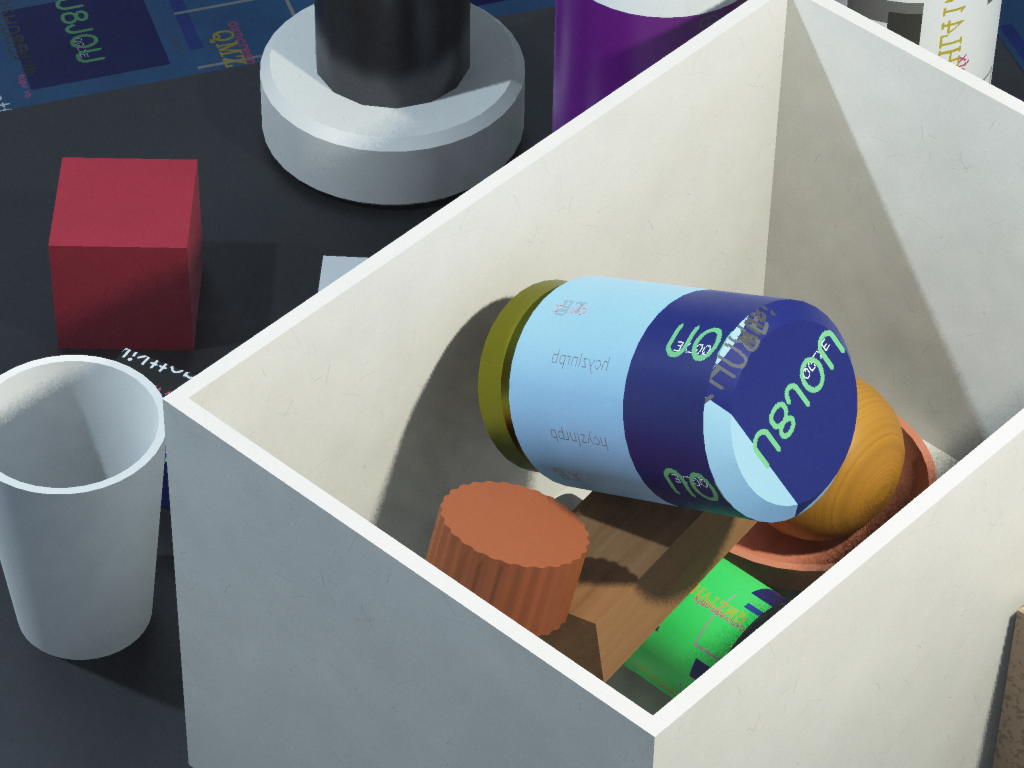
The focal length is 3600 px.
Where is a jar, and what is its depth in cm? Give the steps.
Position in the image: (671, 394)
Edge pixels: (479, 367), (855, 421)
Apparent size = √((855 − 479)² + (421 − 367)²) = 380 px
True size ≈ 12.7 cm
Distance = focal length × true size ÷ apparent size = 3600 × 12.7 ÷ 380 = 120.3 cm
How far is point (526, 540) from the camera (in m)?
1.133
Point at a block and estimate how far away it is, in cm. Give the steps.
Position in the image: (126, 253)
Edge pixels: (123, 348), (127, 159)
Apparent size = √((127 − 123)² + (348 − 159)²) = 189 px
True size ≈ 7.2 cm
Distance = focal length × true size ÷ apparent size = 3600 × 7.2 ÷ 189 = 137.1 cm
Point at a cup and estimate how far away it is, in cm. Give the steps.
Position in the image: (86, 532)
Edge pixels: (82, 659), (83, 355)
Apparent size = √((83 − 82)² + (659 − 355)²) = 304 px
True size ≈ 10.7 cm
Distance = focal length × true size ÷ apparent size = 3600 × 10.7 ÷ 304 = 126.7 cm
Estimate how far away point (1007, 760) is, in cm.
120.7
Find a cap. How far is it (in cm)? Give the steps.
Position in the image: (511, 550)
Edge pixels: (444, 498), (575, 587)
Apparent size = √((575 − 444)² + (587 − 498)²) = 158 px
True size ≈ 5.0 cm
Distance = focal length × true size ÷ apparent size = 3600 × 5.0 ÷ 158 = 113.9 cm
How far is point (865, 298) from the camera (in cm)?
131.8
